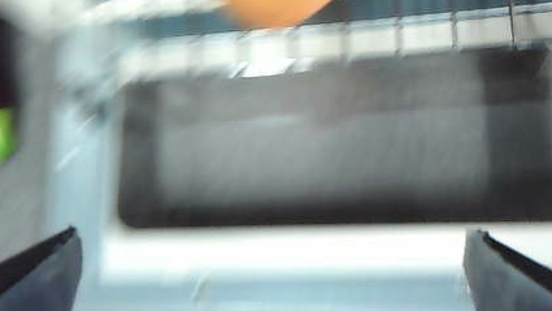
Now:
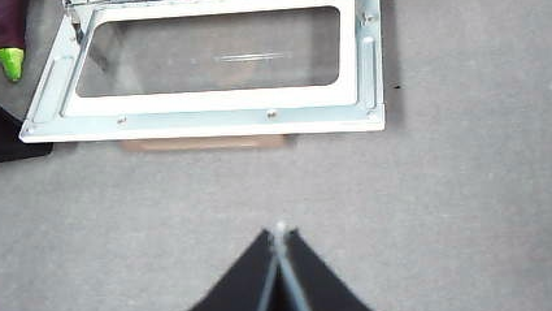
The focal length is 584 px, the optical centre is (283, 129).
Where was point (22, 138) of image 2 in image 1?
out of view
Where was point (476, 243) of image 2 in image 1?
out of view
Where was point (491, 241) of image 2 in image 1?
out of view
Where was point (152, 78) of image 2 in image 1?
[226, 160]
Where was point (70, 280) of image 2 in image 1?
out of view
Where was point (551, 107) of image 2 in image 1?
out of view
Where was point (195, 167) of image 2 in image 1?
out of view
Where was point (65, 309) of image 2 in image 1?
out of view
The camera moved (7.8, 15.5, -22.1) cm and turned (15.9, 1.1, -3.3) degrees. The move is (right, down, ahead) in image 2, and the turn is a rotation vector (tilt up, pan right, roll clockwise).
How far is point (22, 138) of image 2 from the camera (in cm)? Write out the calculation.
Same point in image 1: out of view, so can't triangulate
Estimated depth ≈ 46.6 cm
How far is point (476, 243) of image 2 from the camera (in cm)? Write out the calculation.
Same point in image 1: out of view, so can't triangulate
Estimated depth ≈ 42.4 cm
